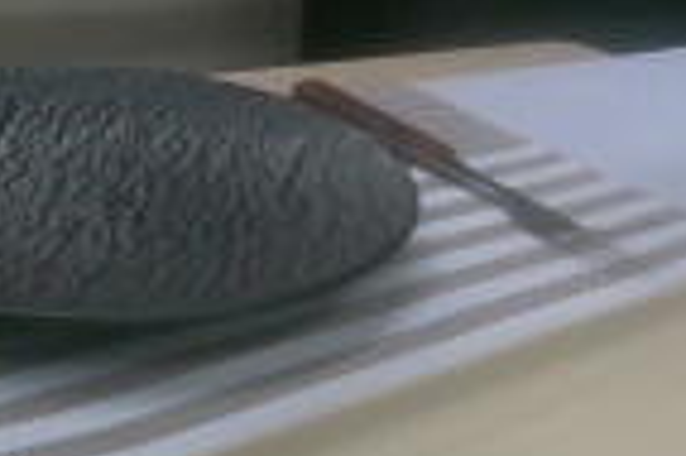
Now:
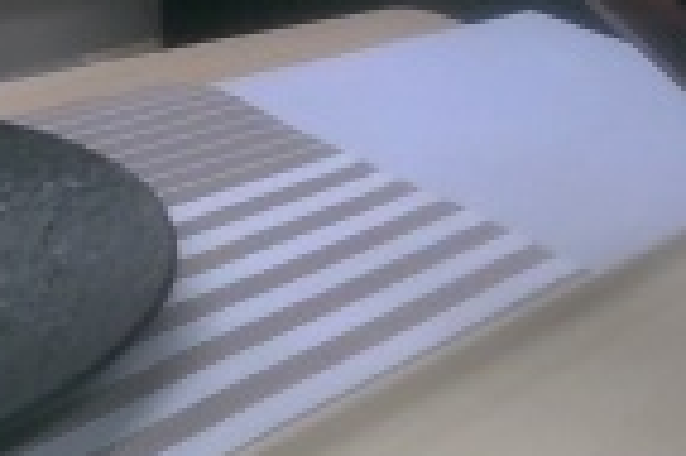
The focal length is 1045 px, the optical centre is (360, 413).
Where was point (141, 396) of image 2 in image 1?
[386, 310]
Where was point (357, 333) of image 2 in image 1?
[569, 280]
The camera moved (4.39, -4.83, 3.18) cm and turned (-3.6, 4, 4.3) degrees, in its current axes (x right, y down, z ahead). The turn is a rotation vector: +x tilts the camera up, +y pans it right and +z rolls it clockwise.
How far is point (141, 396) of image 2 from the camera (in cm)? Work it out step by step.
Match in image 1: (386, 310)
Lens distortion: small
With the camera's turn undone = (386, 310) rotated by (3.6, -4, -4.3) degrees = (303, 244)
Shift in x = 303 - 141 = 162 px
Pixels from centre = 303 - 360 = -57 px
Depth = (focal length * move right - pixels from centre * move ahead) / shift = (1045 * 4.39 - (-57) * 3.18) / 162 = (4587.55 - (-181.26)) / 162 = 4768.81 / 162 = 29.4 cm
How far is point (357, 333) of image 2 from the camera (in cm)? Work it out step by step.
Match in image 1: (569, 280)
Lens distortion: small
With the camera's turn undone = (569, 280) rotated by (3.6, -4, -4.3) degrees = (483, 202)
Shift in y = 202 - 333 = -131 px
Pixels from centre = 202 - 413 = -211 px
Depth = (focal length * move down - pixels from centre * move ahead) / shift = (1045 * (-4.83) - (-211) * 3.18) / (-131) = (-5047.35 - (-670.98)) / (-131) = -4376.37 / (-131) = 33.4 cm
